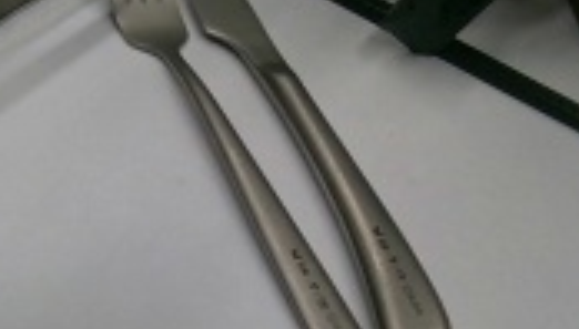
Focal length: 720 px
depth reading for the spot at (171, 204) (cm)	19.8
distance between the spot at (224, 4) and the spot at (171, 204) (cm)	9.6
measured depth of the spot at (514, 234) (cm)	21.4
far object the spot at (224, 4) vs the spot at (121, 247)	spot at (224, 4)
